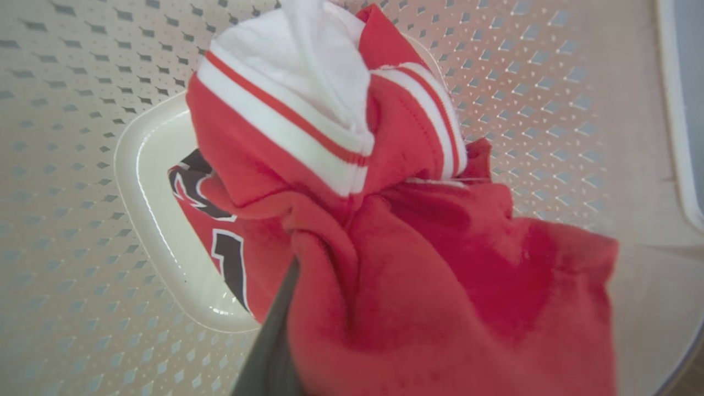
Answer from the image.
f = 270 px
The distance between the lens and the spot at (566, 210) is 143 millimeters.
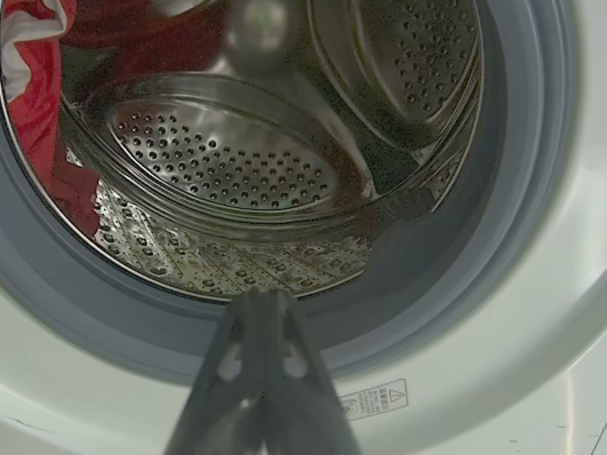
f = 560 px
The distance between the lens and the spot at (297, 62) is 653 millimeters.
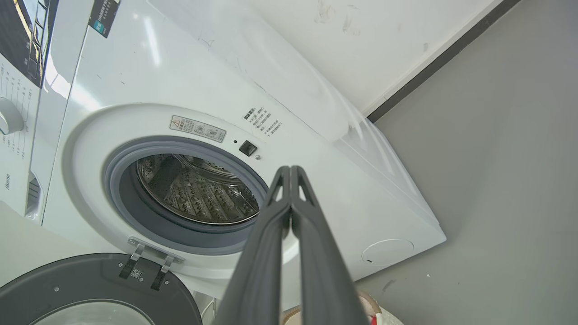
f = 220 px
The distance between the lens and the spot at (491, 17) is 693 millimeters.
